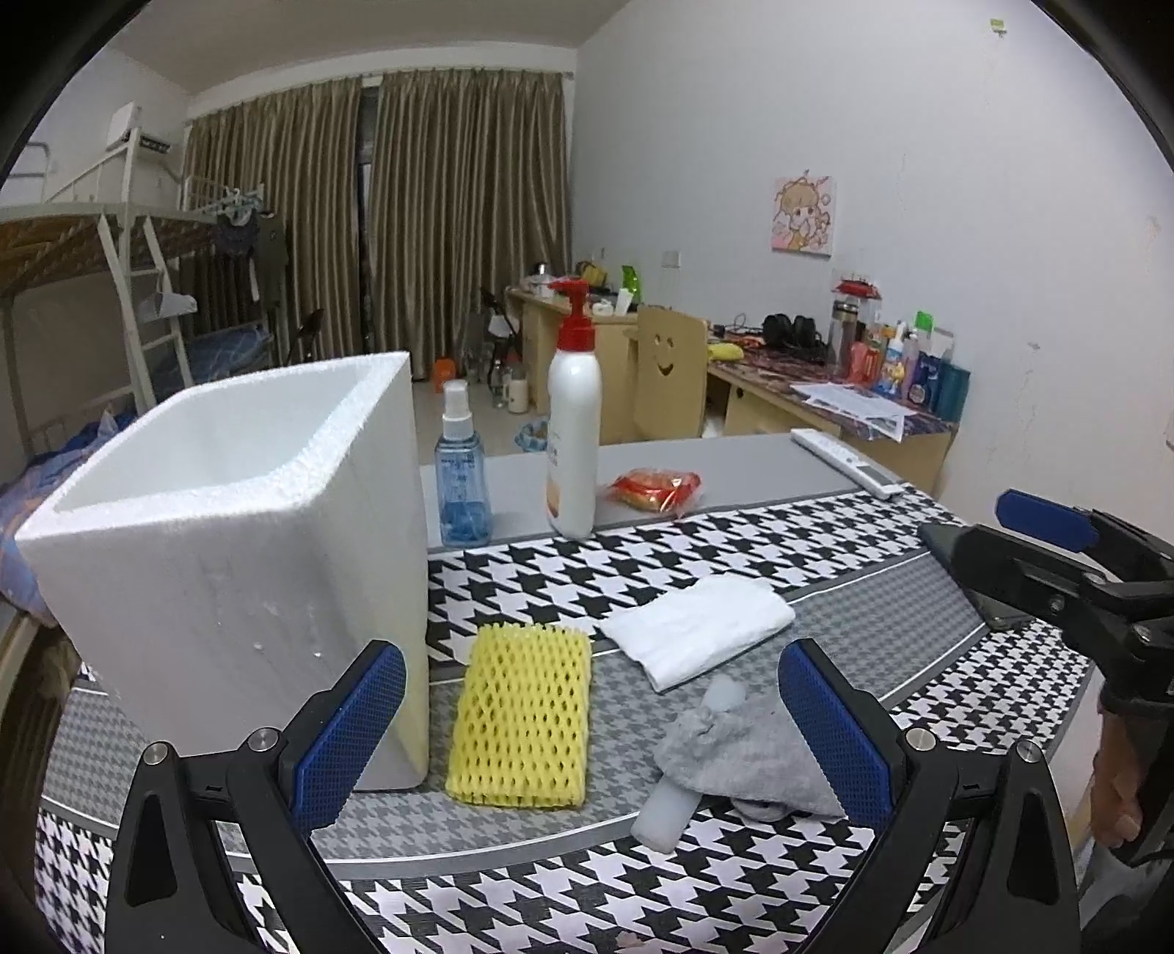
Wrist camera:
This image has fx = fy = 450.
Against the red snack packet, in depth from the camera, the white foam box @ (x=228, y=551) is closer.
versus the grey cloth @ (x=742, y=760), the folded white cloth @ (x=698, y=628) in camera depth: farther
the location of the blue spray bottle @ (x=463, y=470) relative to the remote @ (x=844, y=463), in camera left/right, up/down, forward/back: 41.6 centimetres to the left, 3.1 centimetres down and 18.5 centimetres back
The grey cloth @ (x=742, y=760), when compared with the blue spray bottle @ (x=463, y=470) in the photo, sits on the right.
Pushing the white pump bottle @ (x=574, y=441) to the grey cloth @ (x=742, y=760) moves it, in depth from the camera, closer
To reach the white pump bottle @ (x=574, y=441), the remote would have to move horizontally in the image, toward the left.
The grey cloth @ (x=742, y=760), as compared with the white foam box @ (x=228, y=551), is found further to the right in the image.
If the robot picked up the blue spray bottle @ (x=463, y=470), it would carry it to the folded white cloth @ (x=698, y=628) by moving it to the right in the frame.
